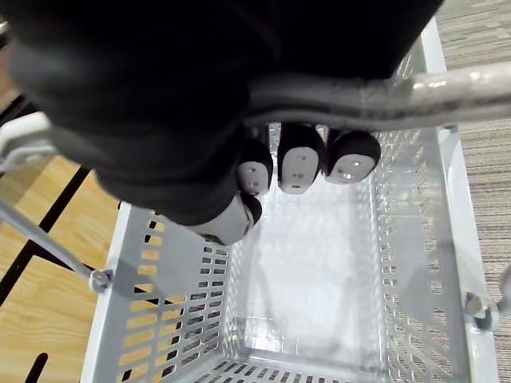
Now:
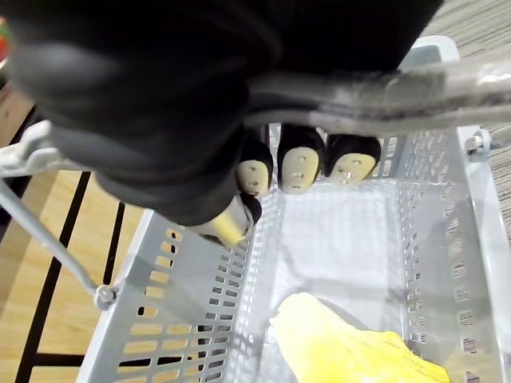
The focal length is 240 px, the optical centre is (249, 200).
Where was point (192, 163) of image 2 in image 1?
on the gripper
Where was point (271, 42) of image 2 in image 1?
on the gripper
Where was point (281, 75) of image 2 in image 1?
on the gripper
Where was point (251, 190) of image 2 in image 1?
on the gripper
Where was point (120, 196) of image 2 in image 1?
on the gripper
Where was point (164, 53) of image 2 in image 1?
on the gripper
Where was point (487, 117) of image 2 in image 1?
on the gripper
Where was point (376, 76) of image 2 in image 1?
on the gripper
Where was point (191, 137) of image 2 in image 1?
on the gripper
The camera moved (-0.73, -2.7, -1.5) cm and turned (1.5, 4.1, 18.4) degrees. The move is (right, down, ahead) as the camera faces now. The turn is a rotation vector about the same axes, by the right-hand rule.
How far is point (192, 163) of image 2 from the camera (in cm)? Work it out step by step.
In image 1: it moves with the camera, so can't triangulate
Estimated depth ≈ 5.8 cm
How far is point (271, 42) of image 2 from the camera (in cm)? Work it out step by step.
In image 1: it moves with the camera, so can't triangulate
Estimated depth ≈ 5.5 cm
